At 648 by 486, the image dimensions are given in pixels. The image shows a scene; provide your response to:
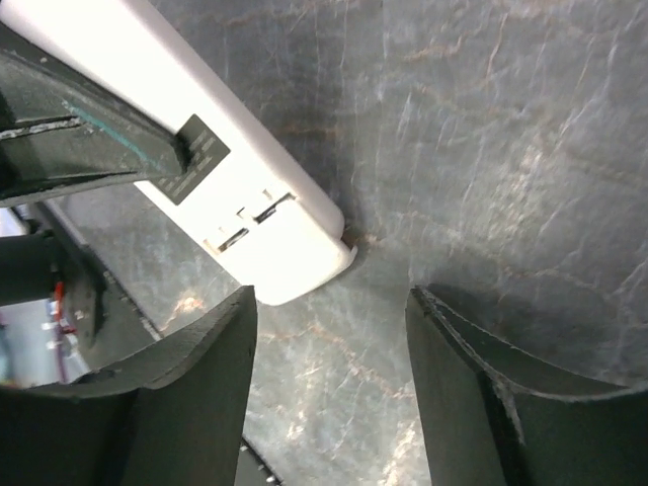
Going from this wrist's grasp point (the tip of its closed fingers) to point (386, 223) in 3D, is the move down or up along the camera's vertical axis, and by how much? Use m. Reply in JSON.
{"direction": "up", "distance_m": 0.024}

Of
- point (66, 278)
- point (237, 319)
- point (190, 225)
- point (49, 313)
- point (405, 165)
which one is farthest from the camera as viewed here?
point (49, 313)

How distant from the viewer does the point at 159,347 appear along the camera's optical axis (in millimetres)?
94

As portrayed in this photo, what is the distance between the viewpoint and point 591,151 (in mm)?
109

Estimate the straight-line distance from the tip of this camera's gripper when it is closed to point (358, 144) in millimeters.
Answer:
56

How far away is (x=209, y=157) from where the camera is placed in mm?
152

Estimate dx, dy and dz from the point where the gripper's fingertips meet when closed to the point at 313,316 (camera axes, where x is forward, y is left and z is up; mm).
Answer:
(41, 7, -15)

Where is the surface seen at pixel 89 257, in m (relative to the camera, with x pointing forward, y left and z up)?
(0.382, 0.202, -0.013)

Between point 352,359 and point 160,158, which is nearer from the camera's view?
point 160,158

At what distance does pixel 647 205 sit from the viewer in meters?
0.10

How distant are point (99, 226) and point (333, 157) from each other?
264mm

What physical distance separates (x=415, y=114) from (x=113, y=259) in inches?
11.25

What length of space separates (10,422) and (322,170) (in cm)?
14.4

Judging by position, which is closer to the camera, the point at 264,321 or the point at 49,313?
the point at 264,321

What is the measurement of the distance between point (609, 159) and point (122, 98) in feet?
0.48

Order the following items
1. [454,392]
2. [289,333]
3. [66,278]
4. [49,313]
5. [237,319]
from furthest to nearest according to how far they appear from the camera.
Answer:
1. [49,313]
2. [66,278]
3. [289,333]
4. [237,319]
5. [454,392]

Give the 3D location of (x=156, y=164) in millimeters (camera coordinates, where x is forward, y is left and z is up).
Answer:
(152, 57, 27)

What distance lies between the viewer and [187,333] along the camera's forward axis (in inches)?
4.00

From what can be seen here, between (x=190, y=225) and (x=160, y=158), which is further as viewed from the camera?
(x=190, y=225)

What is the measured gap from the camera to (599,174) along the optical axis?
10.9 cm

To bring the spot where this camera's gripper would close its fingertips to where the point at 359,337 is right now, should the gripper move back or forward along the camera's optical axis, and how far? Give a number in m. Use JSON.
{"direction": "forward", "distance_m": 0.024}

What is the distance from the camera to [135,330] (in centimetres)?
32.8

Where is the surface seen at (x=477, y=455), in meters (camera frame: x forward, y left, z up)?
(0.081, -0.029, -0.040)

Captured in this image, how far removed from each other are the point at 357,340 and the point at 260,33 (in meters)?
0.14

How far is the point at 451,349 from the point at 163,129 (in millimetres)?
116

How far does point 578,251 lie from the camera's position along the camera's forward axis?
114 mm

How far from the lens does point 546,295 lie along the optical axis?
0.12m
